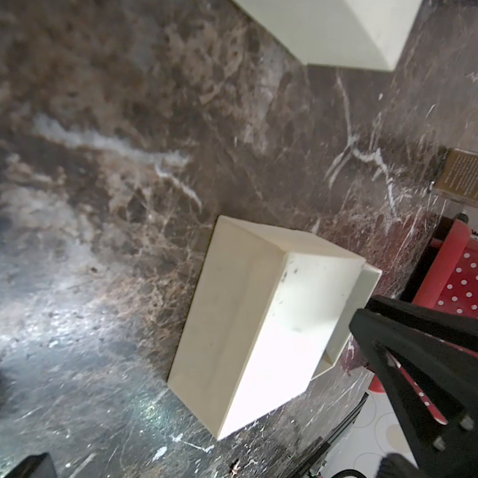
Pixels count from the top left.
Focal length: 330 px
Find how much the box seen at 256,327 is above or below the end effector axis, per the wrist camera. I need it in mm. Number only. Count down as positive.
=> -21
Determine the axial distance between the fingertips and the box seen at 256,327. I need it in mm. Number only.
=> 40
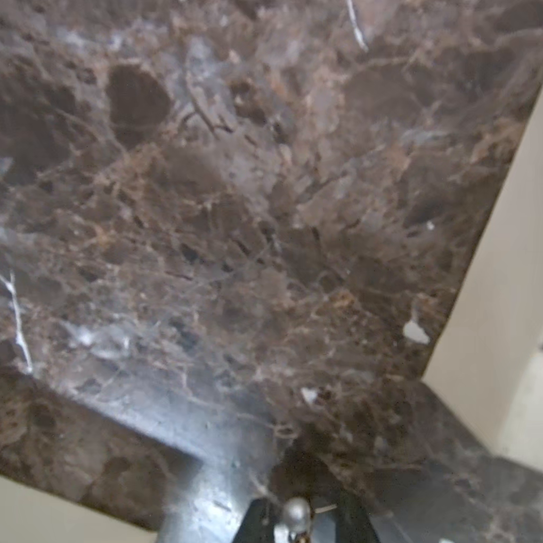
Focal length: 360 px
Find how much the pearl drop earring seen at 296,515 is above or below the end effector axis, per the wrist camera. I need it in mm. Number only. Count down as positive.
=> -1
